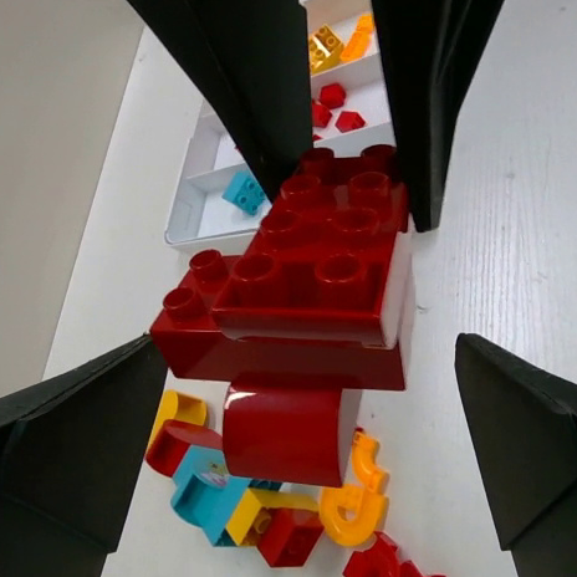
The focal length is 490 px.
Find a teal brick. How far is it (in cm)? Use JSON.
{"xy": [244, 192], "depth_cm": 47.1}
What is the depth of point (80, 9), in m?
0.699
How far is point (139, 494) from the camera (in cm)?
46.1
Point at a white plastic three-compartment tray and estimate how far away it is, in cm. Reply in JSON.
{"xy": [188, 202], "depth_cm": 52.6}
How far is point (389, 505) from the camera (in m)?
0.332
